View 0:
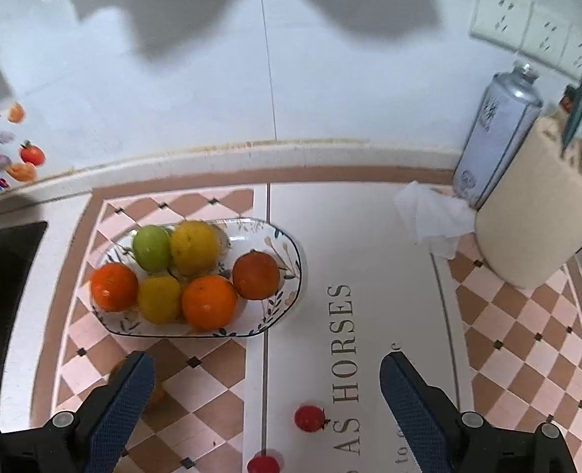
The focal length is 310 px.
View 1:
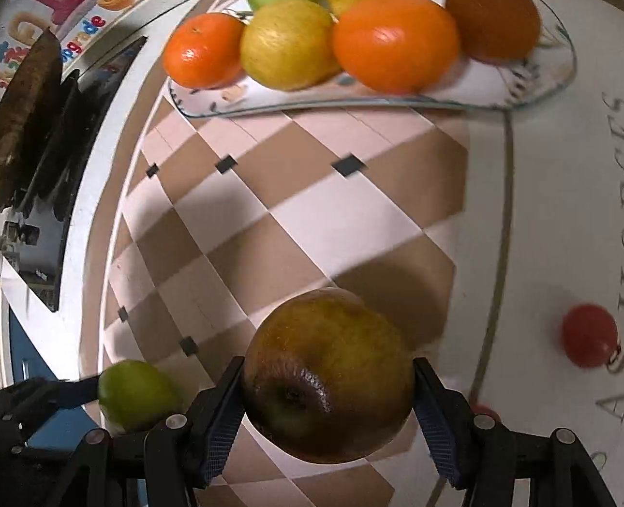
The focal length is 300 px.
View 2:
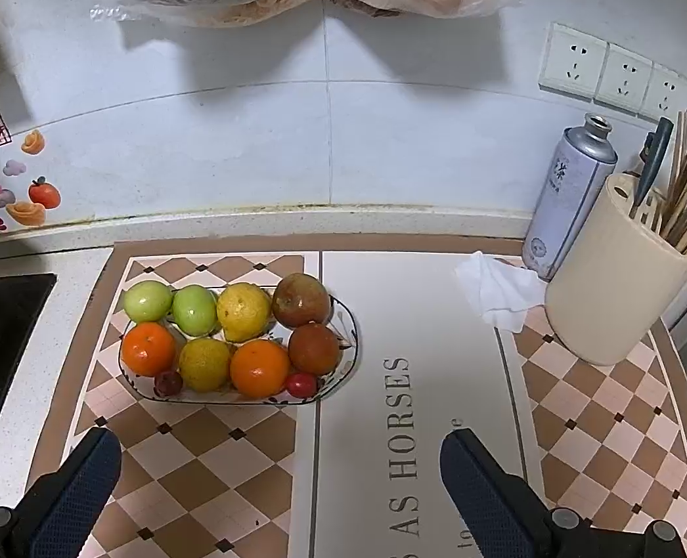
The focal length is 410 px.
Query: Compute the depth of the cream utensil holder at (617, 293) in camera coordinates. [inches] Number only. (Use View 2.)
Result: 15.1
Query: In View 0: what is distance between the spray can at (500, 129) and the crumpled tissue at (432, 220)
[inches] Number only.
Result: 6.6
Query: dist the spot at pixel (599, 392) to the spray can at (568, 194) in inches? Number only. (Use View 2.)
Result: 9.8
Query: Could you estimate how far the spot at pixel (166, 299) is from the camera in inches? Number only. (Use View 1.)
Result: 7.4
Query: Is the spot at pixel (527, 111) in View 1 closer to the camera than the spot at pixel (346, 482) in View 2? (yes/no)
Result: yes
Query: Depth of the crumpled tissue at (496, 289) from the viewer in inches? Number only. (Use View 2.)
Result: 20.5
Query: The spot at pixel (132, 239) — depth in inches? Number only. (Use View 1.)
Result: 8.4
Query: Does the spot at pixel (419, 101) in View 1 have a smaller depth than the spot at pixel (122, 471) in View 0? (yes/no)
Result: yes
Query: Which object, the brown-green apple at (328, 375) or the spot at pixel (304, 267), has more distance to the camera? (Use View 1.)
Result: spot at pixel (304, 267)
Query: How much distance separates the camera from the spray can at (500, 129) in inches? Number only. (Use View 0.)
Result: 13.1
